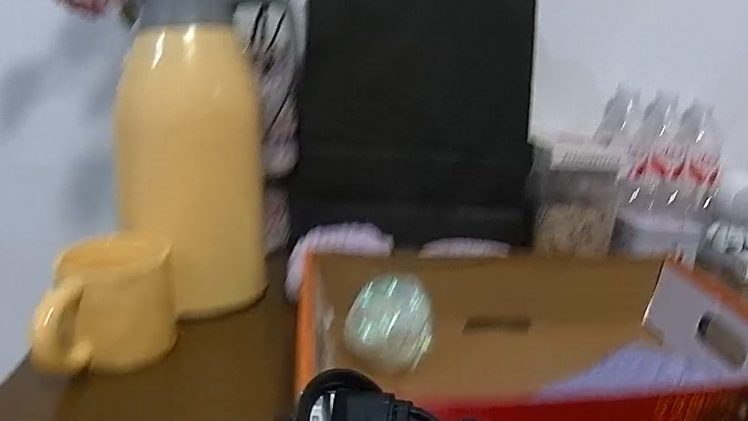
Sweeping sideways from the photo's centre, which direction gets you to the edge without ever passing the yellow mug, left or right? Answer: Right.
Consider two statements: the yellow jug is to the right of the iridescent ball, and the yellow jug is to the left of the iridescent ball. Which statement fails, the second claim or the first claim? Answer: The first claim.
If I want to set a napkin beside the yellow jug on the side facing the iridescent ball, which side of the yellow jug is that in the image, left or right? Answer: Right.
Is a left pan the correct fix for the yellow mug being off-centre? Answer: Yes.
